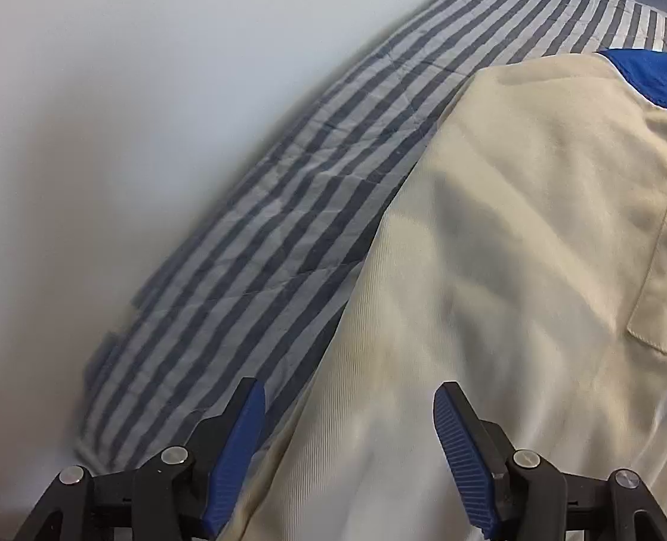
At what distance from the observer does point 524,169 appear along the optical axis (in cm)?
17.6

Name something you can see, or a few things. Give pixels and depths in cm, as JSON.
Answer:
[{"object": "white wall", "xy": [73, 113], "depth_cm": 13.6}, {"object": "jacket", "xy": [520, 292], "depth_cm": 15.8}]

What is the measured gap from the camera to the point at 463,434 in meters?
0.083

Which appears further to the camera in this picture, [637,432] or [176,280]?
[176,280]

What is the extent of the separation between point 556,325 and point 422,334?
65 mm

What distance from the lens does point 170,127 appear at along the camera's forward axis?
19.1 centimetres

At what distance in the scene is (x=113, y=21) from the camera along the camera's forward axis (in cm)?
12.5

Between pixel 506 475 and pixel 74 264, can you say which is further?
pixel 74 264

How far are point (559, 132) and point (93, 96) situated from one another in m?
0.255

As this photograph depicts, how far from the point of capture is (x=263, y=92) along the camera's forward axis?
23.2 centimetres

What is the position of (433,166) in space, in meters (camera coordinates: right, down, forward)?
(0.055, -0.058, 0.192)

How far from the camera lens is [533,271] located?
158 millimetres

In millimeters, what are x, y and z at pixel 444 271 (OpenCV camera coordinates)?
(54, 0, 173)

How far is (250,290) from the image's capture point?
0.215 metres

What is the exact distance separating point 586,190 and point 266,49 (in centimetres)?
21.5

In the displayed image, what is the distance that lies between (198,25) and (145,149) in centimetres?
7.8

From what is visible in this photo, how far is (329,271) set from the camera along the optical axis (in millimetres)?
204
